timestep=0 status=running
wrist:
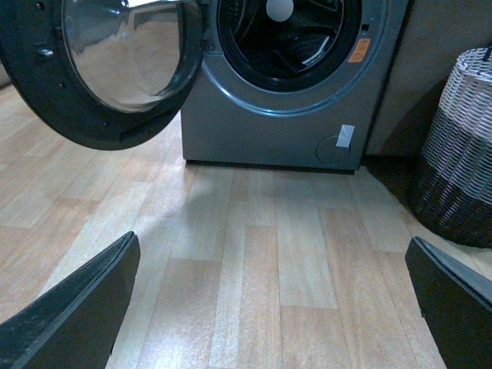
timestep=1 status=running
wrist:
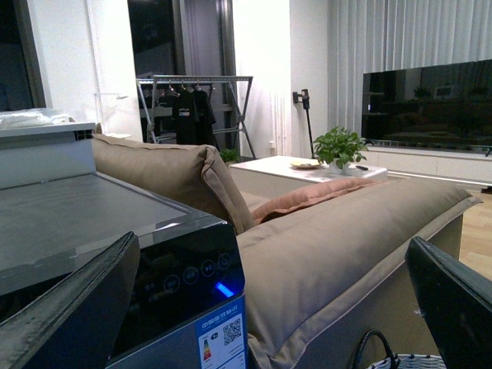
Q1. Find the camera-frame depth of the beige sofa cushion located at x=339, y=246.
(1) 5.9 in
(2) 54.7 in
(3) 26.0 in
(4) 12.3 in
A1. (3)

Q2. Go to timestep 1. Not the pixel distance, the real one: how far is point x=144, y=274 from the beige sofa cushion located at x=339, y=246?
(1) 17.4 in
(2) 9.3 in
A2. (1)

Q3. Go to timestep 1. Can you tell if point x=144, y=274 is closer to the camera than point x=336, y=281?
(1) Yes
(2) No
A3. (1)

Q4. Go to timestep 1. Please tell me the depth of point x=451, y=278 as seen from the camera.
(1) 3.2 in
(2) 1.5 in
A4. (1)

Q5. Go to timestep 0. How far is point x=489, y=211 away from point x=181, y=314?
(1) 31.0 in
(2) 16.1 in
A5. (1)

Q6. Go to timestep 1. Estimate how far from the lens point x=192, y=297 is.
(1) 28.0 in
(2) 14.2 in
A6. (2)

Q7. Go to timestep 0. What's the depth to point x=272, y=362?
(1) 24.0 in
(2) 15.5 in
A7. (1)

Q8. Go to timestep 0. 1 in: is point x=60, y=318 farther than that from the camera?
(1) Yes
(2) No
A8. (1)

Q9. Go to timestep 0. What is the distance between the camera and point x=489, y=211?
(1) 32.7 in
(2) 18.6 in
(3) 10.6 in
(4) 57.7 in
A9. (1)

